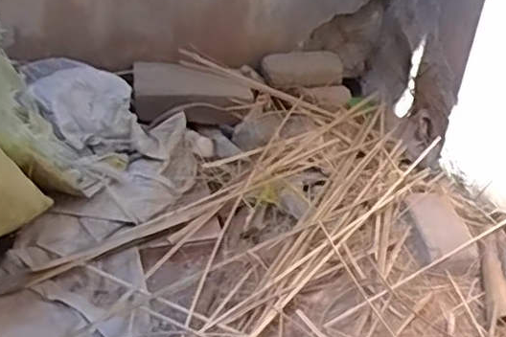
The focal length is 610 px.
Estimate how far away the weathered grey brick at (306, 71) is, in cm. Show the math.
Edges: (260, 74), (343, 66)
Physical span ≈ 22.3 cm
Apparent span = √((343 − 260)² + (74 − 66)²) = 83 px
Distance = focal length × physical span / apparent span = 610 × 22.3 / 83 = 163.9 cm
